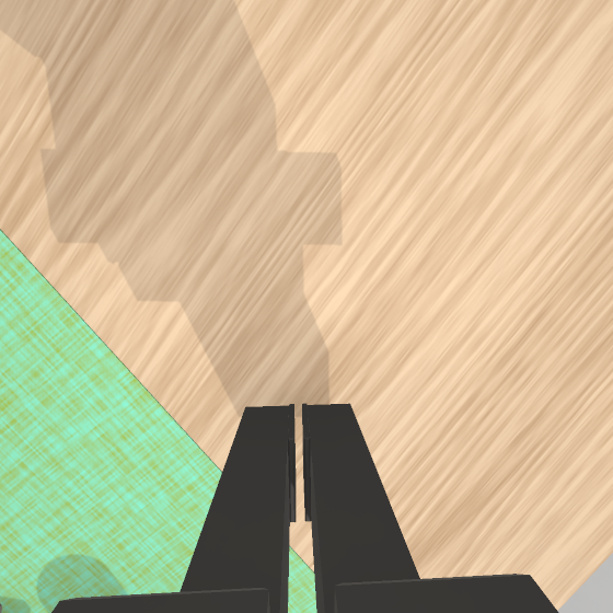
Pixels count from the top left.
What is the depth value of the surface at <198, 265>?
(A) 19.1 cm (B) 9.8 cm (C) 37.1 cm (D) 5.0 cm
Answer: B
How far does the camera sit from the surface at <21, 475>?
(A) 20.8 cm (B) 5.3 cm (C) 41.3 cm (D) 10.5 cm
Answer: D
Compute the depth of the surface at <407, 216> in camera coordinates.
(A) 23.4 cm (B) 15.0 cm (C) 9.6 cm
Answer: C
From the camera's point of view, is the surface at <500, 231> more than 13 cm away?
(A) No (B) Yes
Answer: A
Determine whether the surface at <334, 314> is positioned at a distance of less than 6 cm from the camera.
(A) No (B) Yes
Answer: A
